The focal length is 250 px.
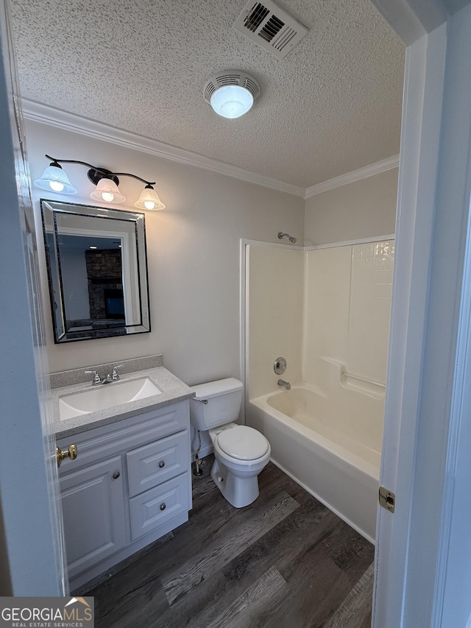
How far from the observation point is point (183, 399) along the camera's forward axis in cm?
144

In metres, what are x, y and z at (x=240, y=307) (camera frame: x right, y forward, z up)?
(0.04, 2.25, 0.06)

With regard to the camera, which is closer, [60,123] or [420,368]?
[420,368]

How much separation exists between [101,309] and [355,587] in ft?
6.75

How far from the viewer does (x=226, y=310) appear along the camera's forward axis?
2186mm

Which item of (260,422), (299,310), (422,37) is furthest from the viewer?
(299,310)

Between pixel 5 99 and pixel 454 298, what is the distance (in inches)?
30.7

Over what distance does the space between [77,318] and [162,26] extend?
4.73 ft

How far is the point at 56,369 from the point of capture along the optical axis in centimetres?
152

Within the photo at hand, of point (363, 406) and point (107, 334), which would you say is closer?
point (107, 334)

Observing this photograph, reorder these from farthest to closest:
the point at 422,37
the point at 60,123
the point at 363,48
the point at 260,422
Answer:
the point at 260,422 > the point at 60,123 > the point at 363,48 > the point at 422,37

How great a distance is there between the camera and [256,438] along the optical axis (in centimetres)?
181

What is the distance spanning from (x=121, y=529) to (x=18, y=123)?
1.72 metres

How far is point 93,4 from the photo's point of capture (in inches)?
34.0

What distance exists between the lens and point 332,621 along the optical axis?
1137mm

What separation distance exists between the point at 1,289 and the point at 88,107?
1.63 meters

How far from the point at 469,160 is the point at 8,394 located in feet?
2.82

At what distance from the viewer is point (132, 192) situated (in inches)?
66.8

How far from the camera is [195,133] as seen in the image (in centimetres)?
161

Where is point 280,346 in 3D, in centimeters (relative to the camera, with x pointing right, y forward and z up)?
(46, 255, -33)

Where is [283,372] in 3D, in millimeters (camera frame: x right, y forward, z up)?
(497, 2602, -599)

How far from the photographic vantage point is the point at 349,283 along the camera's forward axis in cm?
229

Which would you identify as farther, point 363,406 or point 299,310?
point 299,310
